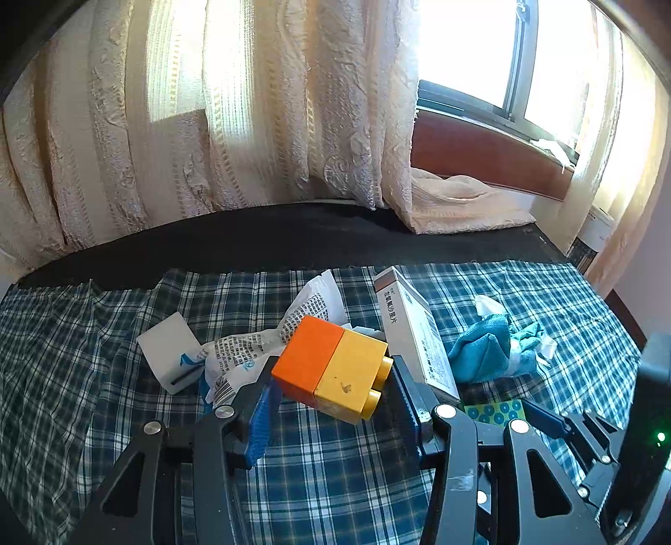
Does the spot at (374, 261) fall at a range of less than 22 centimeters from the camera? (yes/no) No
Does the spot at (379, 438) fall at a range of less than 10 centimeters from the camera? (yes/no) No
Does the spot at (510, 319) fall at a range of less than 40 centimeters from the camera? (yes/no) Yes
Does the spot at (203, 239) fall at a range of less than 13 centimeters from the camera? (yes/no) No
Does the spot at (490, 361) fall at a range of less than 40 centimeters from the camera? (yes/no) Yes
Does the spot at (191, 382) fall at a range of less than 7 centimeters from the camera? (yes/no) No
